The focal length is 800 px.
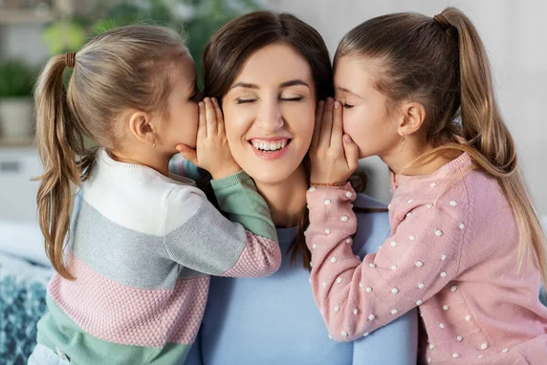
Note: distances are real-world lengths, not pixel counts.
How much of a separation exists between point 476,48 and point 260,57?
37 cm

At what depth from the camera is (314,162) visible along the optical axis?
1.40 metres

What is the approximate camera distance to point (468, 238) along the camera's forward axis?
1.33 m

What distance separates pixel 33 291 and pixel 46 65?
0.53 meters

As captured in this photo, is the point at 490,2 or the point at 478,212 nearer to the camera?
the point at 478,212

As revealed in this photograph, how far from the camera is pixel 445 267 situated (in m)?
1.33

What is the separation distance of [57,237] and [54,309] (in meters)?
0.15

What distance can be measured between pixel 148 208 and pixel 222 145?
0.17m

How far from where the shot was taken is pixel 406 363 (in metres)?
1.33

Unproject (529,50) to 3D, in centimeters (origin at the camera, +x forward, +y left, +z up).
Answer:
(403, -129, 67)

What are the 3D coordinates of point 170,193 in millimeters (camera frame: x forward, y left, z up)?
(1313, 169, -18)

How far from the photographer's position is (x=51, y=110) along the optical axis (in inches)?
55.3

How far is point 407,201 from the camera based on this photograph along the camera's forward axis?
1.36 metres

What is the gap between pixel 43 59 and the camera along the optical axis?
15.0 ft

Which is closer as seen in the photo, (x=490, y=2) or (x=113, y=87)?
(x=113, y=87)

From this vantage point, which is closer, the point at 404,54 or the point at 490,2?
the point at 404,54

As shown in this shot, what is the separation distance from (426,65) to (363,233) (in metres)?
0.31

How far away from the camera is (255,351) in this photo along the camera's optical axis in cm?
142

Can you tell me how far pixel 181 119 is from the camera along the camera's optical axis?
138 cm

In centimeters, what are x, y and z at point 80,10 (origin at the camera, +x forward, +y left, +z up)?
(451, 109, 98)

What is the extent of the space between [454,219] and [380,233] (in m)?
0.15
